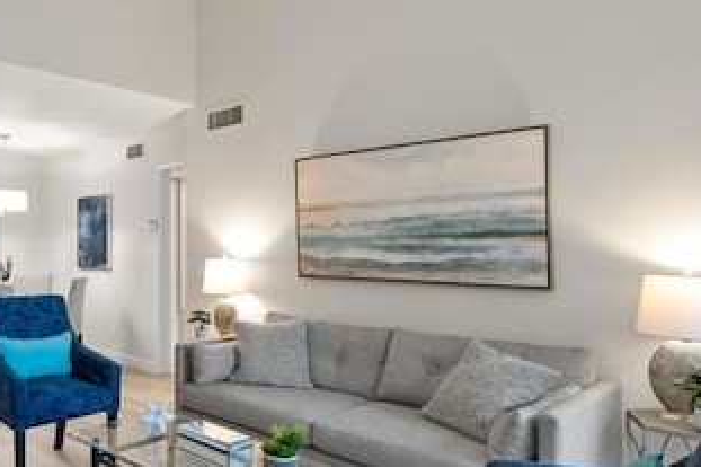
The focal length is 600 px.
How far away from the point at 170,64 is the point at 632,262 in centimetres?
343

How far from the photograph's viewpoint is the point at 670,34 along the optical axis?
3.02m

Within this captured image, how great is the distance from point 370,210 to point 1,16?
8.63ft

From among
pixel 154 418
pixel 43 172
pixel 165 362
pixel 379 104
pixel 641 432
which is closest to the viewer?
pixel 154 418

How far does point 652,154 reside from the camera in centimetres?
307

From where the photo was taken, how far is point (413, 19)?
3726 millimetres

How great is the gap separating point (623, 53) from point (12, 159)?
627 cm

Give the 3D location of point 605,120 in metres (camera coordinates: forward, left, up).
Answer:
(3.17, -1.14, 0.53)

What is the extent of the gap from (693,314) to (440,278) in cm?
121

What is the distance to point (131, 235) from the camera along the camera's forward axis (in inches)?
229

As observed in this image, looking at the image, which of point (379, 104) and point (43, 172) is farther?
point (43, 172)

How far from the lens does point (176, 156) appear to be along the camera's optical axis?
5435mm

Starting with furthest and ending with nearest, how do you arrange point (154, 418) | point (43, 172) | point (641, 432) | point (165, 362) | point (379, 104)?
point (43, 172) → point (165, 362) → point (379, 104) → point (641, 432) → point (154, 418)

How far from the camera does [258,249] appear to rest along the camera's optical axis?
442 cm

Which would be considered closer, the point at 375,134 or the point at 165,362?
the point at 375,134

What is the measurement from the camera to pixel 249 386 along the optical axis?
3.46m

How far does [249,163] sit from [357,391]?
188cm

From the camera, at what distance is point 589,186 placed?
3.21 m

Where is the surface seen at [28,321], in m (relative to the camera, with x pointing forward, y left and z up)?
(3.16, 1.88, -0.52)

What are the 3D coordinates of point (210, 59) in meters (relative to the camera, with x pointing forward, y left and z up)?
(4.70, 1.16, 1.39)

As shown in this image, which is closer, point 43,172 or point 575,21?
point 575,21

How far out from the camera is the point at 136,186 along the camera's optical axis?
5.79 m

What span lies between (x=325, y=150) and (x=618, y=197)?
1.71m
